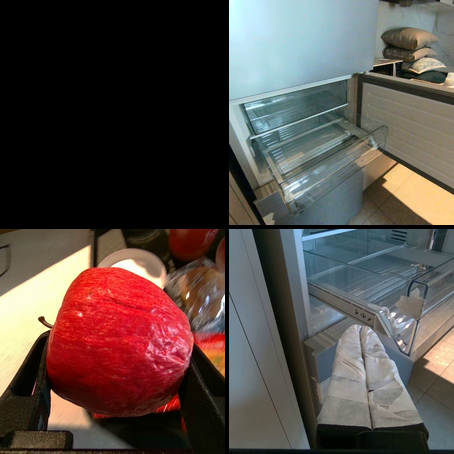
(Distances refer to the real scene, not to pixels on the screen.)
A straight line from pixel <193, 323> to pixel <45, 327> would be 224 millimeters long.
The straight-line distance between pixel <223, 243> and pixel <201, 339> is 157 millimeters.
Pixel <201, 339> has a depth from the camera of 245 millimeters.
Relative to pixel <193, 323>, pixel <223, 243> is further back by 43 millimeters.
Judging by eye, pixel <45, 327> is 329 millimeters from the camera.
